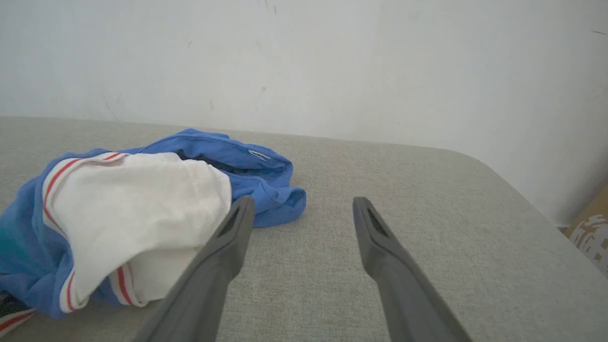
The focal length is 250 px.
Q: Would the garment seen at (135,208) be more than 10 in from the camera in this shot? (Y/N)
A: N.
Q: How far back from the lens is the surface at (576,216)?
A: 28.9 in.
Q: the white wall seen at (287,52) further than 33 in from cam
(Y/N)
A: N.
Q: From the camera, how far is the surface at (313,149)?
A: 15.8 in.
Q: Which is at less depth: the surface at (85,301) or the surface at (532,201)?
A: The surface at (85,301).
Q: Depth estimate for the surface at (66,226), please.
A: 5.6 in.
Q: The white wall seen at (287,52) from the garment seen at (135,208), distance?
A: 18.1 in.
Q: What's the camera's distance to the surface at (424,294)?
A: 2.5 in.
